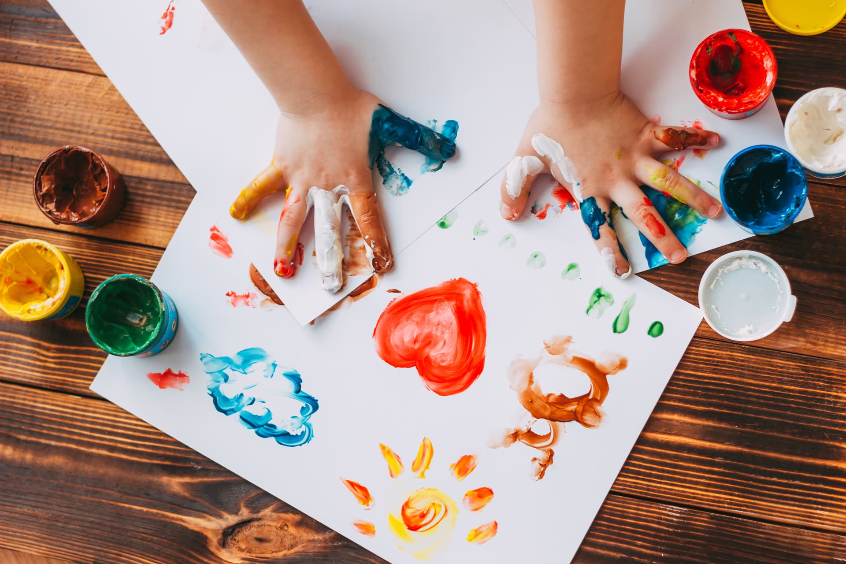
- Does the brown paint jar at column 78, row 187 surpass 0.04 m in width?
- Yes.
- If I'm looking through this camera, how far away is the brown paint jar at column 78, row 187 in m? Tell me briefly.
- Close to 0.430 m.
